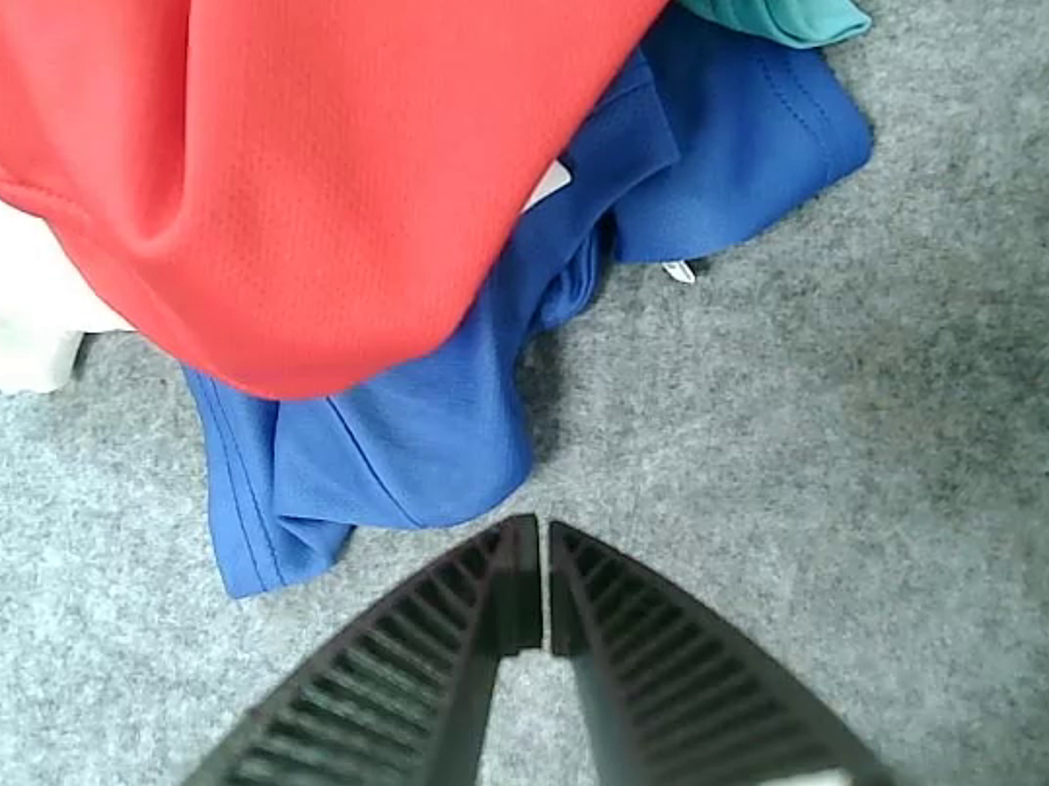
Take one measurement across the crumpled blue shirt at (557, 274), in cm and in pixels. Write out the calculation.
True size ~ 21.6 cm
Edge pixels: (212, 532), (830, 72)
Size in the image = sqrt((830 - 212)**2 + (532 - 72)**2) = 770 px
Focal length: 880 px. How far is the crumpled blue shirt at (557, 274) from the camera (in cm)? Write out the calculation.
Depth = focal length * true size / size in the image = 880 * 21.6 / 770 = 24.7 cm
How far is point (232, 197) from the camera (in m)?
0.129
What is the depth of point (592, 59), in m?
0.136
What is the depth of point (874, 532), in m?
0.232
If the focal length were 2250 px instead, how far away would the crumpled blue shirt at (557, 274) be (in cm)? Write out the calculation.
Depth = focal length * true size / size in the image = 2250 * 21.6 / 770 = 63.1 cm
